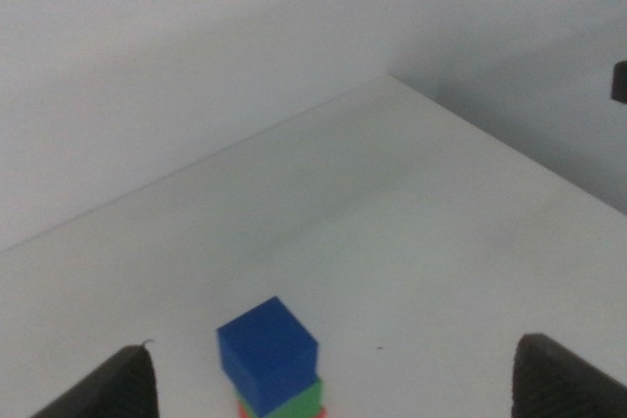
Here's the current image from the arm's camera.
Approach-axis distance from fingertips to the green cube at 299,409, please. No need to be exact.
27 cm

Approach-axis distance from fingertips to the blue cube at 268,344, please. No need to be exact.
24 cm

left/right distance from the fingertips to the blue cube at 268,344
No need to be exact.
left by 4 cm

Which way should I jog the tool to line it up with the green cube at 299,409, left or right?
left

How far is the green cube at 299,409 displaced vertically from the end effector's aim, in the end effector frame? No need to be exact.
down by 21 cm

